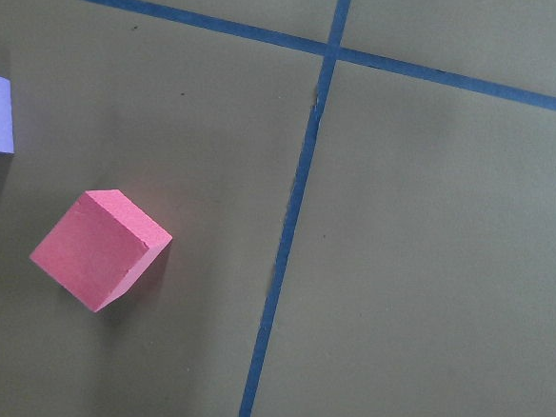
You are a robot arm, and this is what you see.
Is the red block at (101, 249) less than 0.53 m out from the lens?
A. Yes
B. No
A.
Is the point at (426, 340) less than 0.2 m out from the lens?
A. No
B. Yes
A.
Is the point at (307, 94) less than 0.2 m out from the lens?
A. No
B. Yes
A.
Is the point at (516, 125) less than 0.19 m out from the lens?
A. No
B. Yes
A.
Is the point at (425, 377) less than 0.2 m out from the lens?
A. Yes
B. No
B.
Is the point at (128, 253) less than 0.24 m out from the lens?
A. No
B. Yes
A.
